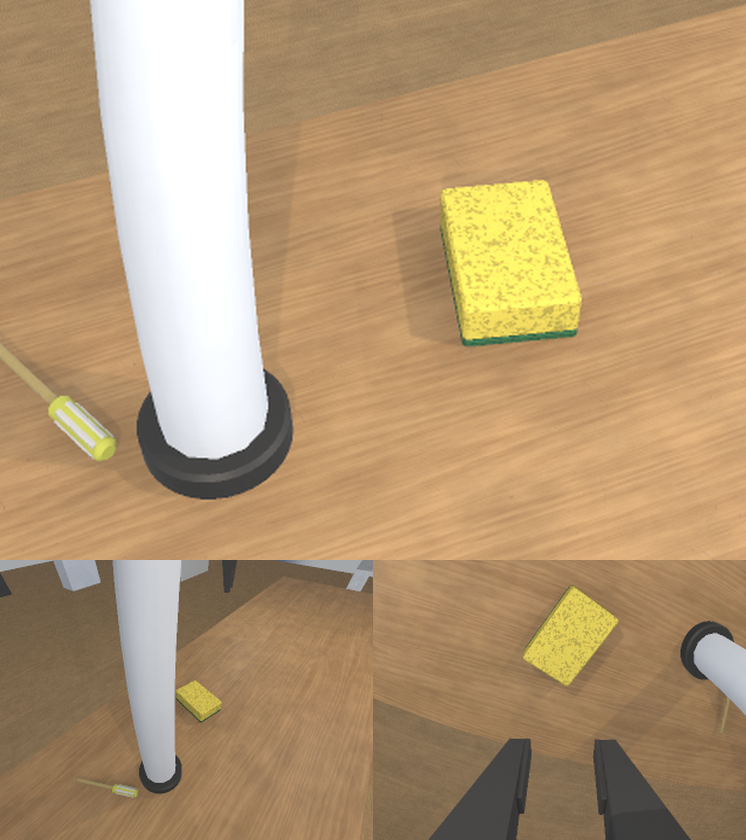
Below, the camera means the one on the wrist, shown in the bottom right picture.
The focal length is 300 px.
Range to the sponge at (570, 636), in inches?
14.3 inches
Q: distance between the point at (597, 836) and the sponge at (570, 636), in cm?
150.6 centimetres
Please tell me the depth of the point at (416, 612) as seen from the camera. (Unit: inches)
14.6 inches
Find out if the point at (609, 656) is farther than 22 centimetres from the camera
Yep
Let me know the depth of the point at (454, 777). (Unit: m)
1.309 metres
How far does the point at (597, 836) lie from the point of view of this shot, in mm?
1578 millimetres
